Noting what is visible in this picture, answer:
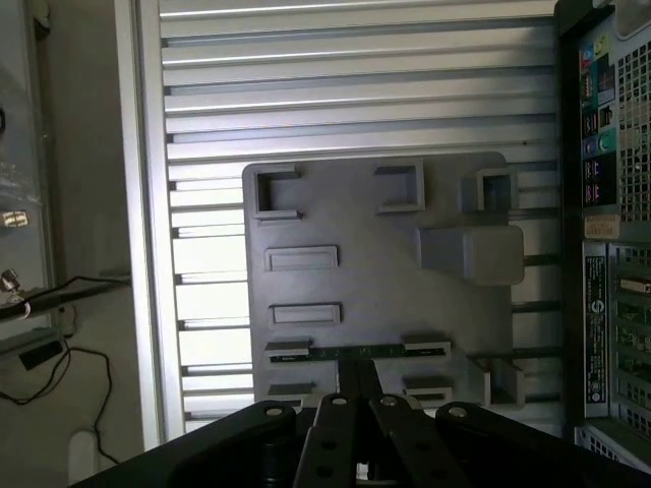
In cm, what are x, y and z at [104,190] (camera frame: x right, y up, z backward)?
(-65.1, 17.1, -117.3)

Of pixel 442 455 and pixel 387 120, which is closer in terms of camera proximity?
pixel 442 455

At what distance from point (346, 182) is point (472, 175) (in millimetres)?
97

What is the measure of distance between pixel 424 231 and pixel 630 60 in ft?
0.567

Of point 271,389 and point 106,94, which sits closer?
point 271,389

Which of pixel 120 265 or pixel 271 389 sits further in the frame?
pixel 120 265

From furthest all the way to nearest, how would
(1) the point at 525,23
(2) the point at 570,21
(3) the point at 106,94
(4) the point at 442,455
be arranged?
(3) the point at 106,94, (1) the point at 525,23, (2) the point at 570,21, (4) the point at 442,455

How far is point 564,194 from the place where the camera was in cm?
31.6

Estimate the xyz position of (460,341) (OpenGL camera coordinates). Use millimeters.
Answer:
(112, -77, -331)

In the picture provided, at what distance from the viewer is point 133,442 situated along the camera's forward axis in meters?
1.235

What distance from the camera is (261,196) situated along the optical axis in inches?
11.99

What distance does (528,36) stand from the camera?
1.080ft

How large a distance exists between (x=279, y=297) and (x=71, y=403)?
126.1 cm

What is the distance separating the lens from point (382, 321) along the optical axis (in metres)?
0.330

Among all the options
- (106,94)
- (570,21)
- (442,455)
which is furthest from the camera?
(106,94)

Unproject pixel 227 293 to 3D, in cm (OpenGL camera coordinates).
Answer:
(-8.3, -3.8, -34.1)

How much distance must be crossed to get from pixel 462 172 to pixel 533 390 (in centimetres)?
19.7

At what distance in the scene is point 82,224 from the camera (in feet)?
3.868

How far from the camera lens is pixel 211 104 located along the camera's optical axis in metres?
0.339

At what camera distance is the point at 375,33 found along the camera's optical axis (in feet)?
1.094

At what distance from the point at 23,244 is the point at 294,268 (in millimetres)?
1071

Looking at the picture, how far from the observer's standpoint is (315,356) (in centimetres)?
31.8

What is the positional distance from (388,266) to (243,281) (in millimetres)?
122
